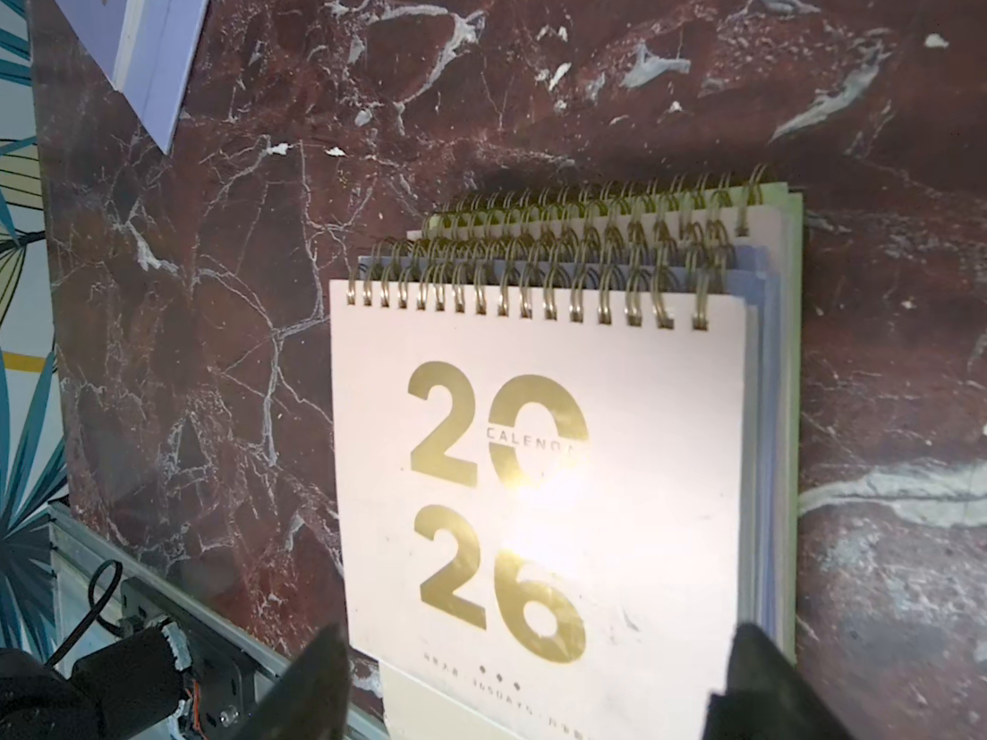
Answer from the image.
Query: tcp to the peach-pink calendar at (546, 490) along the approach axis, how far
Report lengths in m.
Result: About 0.071 metres.
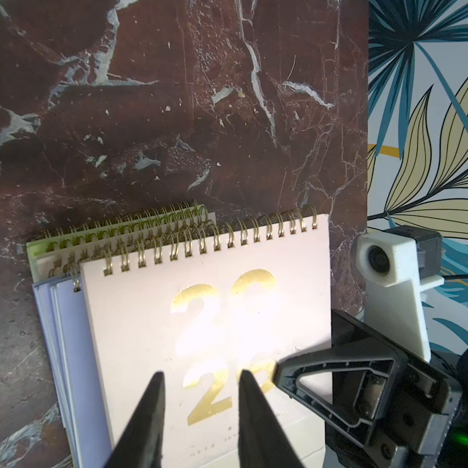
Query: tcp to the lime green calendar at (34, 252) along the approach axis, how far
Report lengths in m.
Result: About 0.095 metres.
